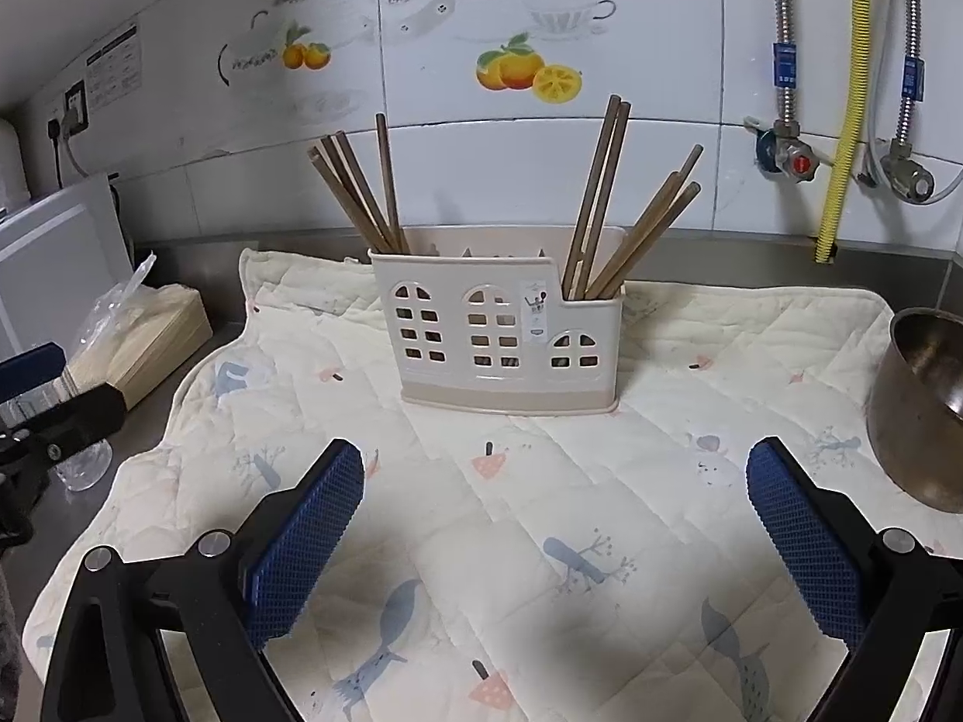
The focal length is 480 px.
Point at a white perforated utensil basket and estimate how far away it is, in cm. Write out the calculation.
Position in the image: (485, 333)
Edges: (386, 320), (619, 320)
Size in pixels = 619 - 386 = 233 px
True size ~ 18.6 cm
Depth = focal length * true size / size in pixels = 480 * 18.6 / 233 = 38.3 cm
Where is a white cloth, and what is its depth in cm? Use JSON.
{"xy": [598, 564], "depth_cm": 26.5}
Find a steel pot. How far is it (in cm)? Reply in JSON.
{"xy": [925, 438], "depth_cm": 25.1}
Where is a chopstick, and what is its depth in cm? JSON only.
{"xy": [615, 102], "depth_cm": 27.6}
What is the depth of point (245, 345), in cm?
46.9
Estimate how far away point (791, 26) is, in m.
0.319
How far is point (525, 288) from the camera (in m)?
0.338
